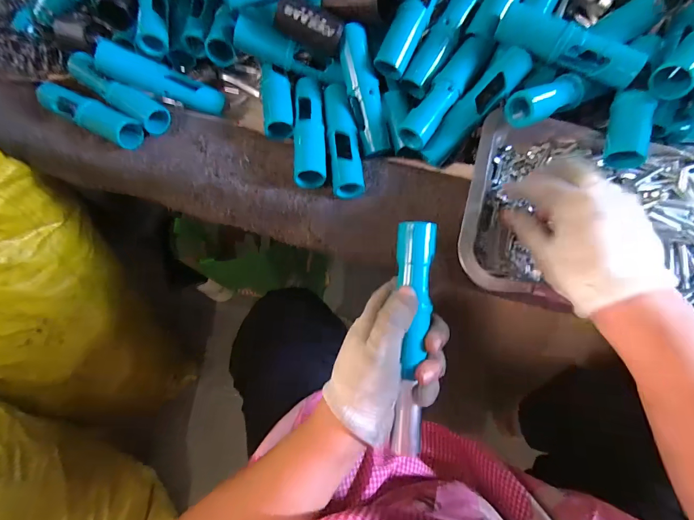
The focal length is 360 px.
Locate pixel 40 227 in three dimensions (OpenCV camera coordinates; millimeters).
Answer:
(-391, -41, 456)

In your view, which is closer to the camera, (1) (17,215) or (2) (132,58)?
(2) (132,58)

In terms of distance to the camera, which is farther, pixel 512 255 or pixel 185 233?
pixel 185 233

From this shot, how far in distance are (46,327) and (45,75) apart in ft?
1.081

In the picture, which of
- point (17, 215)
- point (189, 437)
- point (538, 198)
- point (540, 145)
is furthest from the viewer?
point (189, 437)

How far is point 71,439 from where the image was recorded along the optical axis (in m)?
0.613

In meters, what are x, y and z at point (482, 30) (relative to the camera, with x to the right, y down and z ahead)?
(0.128, -0.217, 0.336)

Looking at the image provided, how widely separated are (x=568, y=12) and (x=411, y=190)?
0.245 m

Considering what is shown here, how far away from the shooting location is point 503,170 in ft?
1.121

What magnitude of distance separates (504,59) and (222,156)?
11.09 inches

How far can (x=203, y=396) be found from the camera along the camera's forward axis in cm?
91.2

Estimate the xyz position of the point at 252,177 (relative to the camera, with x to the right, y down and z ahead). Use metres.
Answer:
(-0.094, -0.082, 0.355)

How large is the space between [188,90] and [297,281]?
0.433m

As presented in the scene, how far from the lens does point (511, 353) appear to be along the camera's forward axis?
35.96 inches

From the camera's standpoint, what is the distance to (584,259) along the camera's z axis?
234 millimetres

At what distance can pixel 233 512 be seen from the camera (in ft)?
0.872

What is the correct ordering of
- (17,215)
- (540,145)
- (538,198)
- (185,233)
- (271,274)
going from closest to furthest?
(538,198) → (540,145) → (17,215) → (185,233) → (271,274)

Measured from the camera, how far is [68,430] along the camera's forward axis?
629 millimetres

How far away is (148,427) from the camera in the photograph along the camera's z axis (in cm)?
76.3

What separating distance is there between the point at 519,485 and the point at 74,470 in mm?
673

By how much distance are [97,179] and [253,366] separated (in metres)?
0.290

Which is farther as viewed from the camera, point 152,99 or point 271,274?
point 271,274

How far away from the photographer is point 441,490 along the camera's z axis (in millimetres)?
406
